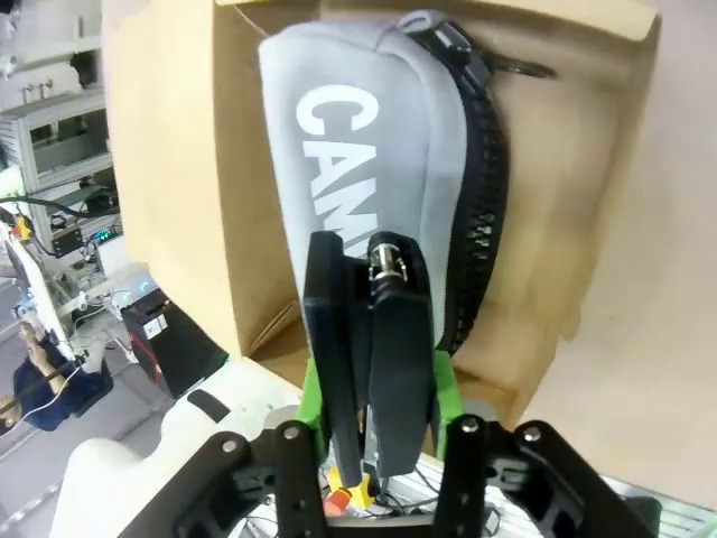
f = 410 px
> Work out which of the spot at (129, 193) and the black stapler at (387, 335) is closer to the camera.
the black stapler at (387, 335)
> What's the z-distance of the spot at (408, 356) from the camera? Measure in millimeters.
111 millimeters
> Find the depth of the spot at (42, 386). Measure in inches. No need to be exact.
68 inches
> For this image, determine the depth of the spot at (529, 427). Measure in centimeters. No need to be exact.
10 centimeters
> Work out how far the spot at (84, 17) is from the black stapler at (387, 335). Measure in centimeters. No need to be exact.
250 centimeters
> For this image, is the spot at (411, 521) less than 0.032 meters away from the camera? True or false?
false
